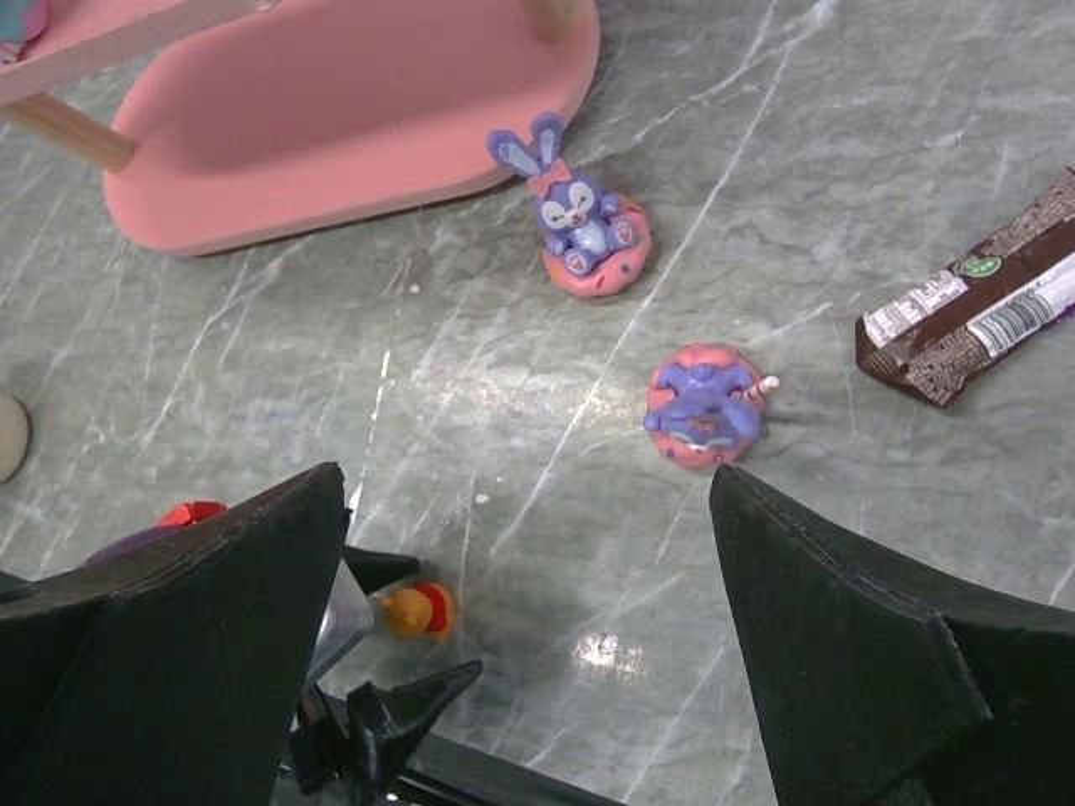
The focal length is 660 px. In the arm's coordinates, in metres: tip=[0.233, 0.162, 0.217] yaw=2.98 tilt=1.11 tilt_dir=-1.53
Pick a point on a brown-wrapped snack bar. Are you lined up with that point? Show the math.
Brown-wrapped snack bar: at (938, 336)
Spot straight below the gripper: (694, 511)
Gap right in the picture ≈ 0.115 m
Gap up in the picture ≈ 0.077 m
Picture right, in the arm's axes = (cos(yaw), sin(yaw)) = (cos(2.98), sin(2.98)) = (-0.987, 0.161)
Picture up, in the arm's axes = (-sin(yaw), cos(yaw)) = (-0.161, -0.987)
Move = gap right × picture right + gap up × picture up = 0.115 × (-0.987, 0.161) + 0.077 × (-0.161, -0.987) = (-0.126, -0.057) m
Target = tip + move = (0.233, 0.162) + (-0.126, -0.057) = (0.107, 0.105) m
Distance to move = √((-0.126)² + (-0.057)²) = 0.138 m
Lined up (within 0.02 m)? 0.138 ≥ 0.02, so no
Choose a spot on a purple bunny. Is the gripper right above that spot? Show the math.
Purple bunny: at (576, 210)
Spot straight below the gripper: (694, 511)
Gap right in the picture ≈ -0.047 m
Gap up in the picture ≈ 0.154 m
Picture right, in the arm's axes = (cos(yaw), sin(yaw)) = (cos(2.98), sin(2.98)) = (-0.987, 0.161)
Picture up, in the arm's axes = (-sin(yaw), cos(yaw)) = (-0.161, -0.987)
Move = gap right × picture right + gap up × picture up = -0.047 × (-0.987, 0.161) + 0.154 × (-0.161, -0.987) = (0.022, -0.160) m
Target = tip + move = (0.233, 0.162) + (0.022, -0.160) = (0.255, 0.002) m
Distance to move = √(0.022² + (-0.160)²) = 0.162 m
Lined up (within 0.02 m)? 0.162 ≥ 0.02, so no
